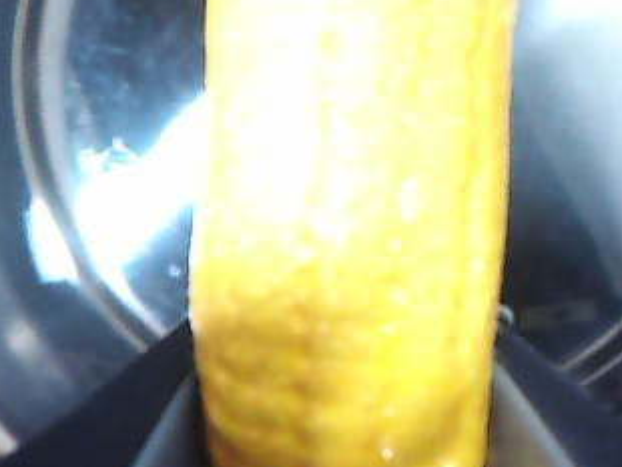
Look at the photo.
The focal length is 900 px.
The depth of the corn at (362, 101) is 0.097 m.
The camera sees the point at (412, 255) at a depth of 0.100 m.
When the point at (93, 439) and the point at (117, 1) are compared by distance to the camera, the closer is the point at (93, 439).
